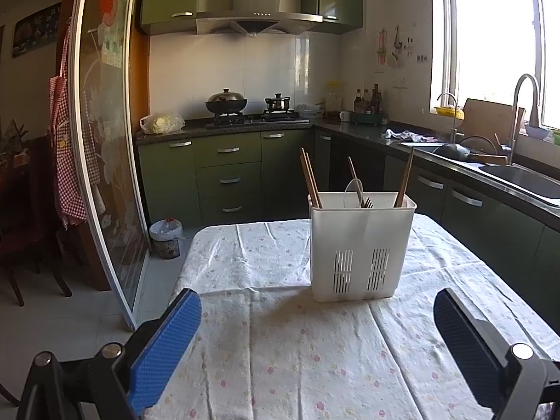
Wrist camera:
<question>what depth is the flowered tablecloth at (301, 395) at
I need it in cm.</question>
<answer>~27.1 centimeters.</answer>
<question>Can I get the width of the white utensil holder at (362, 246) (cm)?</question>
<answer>~13.8 centimeters.</answer>
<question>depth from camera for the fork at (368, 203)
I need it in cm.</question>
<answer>~39.2 centimeters.</answer>
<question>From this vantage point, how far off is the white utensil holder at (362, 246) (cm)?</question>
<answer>~38.3 centimeters.</answer>
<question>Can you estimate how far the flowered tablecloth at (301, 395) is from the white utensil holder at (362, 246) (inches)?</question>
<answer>~8.3 inches.</answer>
